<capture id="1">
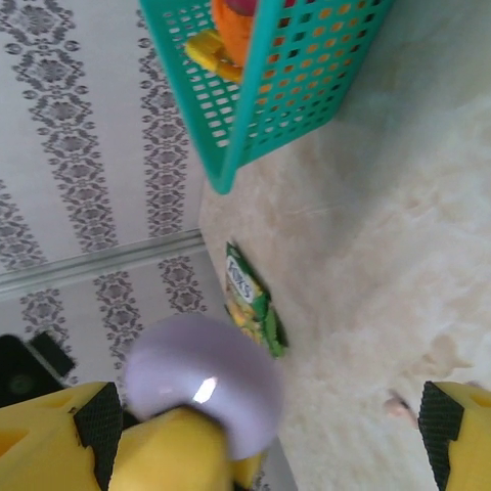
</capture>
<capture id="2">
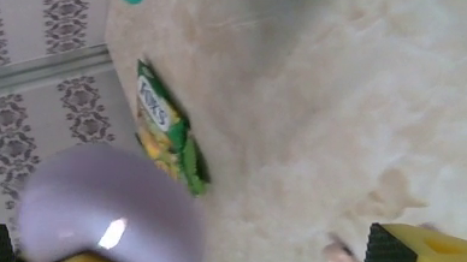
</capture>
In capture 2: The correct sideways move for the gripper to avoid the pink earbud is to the left.
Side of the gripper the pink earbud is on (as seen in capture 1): right
